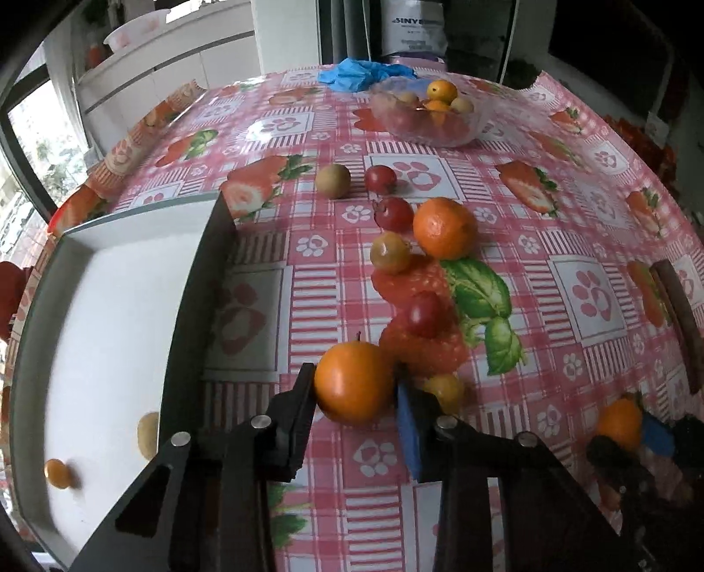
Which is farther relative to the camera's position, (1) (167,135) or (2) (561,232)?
(1) (167,135)

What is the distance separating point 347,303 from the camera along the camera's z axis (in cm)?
14.8

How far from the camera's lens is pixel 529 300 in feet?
0.487

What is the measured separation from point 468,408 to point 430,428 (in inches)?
2.20

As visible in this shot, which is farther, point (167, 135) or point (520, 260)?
point (167, 135)

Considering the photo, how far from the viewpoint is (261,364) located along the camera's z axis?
0.132 metres

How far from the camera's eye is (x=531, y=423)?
0.113 metres

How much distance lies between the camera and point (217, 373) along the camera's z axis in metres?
0.128

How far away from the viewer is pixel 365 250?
16.6 cm

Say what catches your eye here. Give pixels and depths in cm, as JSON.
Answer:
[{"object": "smooth orange", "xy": [354, 382], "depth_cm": 9.7}, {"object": "small yellow fruit", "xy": [445, 389], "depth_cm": 11.0}]

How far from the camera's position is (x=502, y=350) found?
5.26 inches

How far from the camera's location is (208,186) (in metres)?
0.207

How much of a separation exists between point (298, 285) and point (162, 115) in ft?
1.497

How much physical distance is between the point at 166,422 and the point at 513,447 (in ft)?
0.424

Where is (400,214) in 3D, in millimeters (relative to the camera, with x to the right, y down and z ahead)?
(28, -53, 159)

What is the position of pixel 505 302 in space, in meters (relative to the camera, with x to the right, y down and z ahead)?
(0.092, 0.001, 0.148)

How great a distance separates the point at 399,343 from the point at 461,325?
3.7 centimetres

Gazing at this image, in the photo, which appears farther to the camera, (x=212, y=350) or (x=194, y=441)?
(x=212, y=350)
